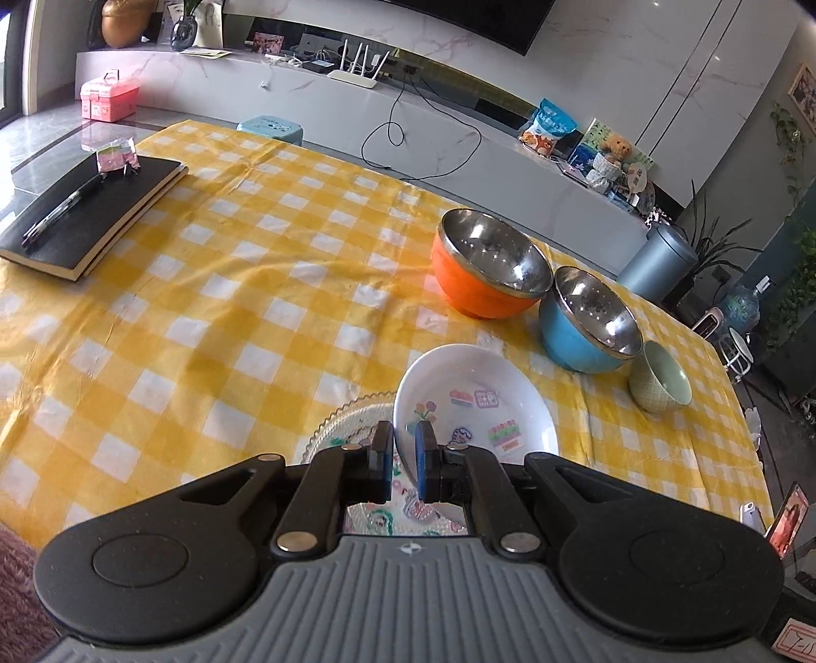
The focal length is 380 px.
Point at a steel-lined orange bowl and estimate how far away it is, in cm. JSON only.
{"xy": [494, 281], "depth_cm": 30.0}
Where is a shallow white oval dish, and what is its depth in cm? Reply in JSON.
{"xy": [472, 394], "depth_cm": 18.5}
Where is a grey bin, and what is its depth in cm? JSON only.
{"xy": [667, 256], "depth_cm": 127.8}
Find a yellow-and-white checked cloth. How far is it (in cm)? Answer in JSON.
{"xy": [276, 291], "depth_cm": 29.7}
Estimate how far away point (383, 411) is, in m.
0.244
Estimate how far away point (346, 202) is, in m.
0.422
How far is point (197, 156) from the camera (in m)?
0.387
